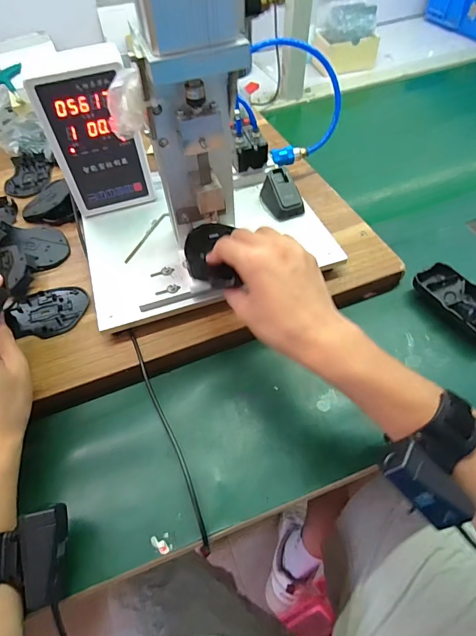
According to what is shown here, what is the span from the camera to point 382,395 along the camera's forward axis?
0.973 feet

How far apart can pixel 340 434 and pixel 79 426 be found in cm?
27.7

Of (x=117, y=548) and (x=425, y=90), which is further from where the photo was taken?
(x=425, y=90)

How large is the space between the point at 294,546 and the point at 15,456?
0.701m

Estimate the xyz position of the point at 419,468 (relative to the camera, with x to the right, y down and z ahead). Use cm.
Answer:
(12.4, 10.4, 26.3)

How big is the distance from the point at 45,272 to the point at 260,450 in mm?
361

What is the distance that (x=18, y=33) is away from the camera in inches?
30.58

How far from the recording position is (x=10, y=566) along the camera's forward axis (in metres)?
0.291

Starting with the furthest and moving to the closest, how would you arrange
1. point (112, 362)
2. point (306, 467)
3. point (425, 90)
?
point (425, 90), point (112, 362), point (306, 467)

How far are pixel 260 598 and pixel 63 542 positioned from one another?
31.36 inches

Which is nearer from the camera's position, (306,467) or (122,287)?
(306,467)

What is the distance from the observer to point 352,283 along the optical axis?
0.470 m

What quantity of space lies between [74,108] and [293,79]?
542 mm

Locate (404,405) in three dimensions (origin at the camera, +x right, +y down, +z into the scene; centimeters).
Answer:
(12.8, 6.7, 29.4)

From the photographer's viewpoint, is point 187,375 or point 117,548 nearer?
point 117,548

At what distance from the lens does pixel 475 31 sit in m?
0.939

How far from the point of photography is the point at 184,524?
0.343 metres

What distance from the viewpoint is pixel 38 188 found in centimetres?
62.7

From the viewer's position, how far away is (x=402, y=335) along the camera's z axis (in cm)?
45.7

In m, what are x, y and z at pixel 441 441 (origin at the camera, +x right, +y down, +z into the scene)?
(0.151, 0.092, 0.287)

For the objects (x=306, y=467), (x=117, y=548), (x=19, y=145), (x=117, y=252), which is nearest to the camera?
(x=117, y=548)

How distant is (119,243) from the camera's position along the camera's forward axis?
49.1 centimetres

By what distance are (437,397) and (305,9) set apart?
2.374 ft
